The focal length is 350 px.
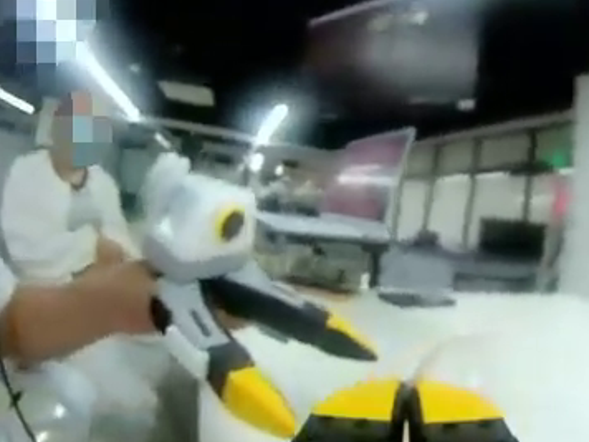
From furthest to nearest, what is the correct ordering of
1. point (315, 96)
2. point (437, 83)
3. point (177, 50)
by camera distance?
point (177, 50) → point (315, 96) → point (437, 83)

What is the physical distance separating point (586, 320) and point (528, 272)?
210.8 centimetres

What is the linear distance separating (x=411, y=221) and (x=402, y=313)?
14.984 feet

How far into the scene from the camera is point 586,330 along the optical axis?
0.52 meters

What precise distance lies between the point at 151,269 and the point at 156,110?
17.375ft

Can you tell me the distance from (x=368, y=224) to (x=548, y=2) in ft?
9.17

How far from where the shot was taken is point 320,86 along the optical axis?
0.97 metres

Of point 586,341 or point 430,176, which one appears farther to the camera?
point 430,176

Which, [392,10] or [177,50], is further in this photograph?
[177,50]

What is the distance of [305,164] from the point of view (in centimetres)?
499.5

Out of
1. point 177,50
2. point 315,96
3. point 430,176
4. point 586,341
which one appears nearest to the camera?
point 586,341

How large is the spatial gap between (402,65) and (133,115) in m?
4.90

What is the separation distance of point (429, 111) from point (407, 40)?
21.0 cm

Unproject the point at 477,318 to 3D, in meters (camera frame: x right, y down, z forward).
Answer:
(0.353, 0.200, 0.610)

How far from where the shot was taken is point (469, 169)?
404.3 centimetres

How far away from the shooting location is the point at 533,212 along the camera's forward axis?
3.03 meters

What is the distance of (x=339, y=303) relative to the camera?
2.042 feet

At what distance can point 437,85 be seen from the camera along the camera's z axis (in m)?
0.68

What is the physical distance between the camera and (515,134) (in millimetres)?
3419

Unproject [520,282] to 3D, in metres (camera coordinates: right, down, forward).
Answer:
(1.754, 0.506, 2.329)

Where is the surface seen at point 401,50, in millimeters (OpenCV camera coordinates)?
(242, -424, 766)

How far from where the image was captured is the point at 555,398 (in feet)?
0.85

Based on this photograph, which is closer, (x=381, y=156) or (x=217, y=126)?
(x=381, y=156)
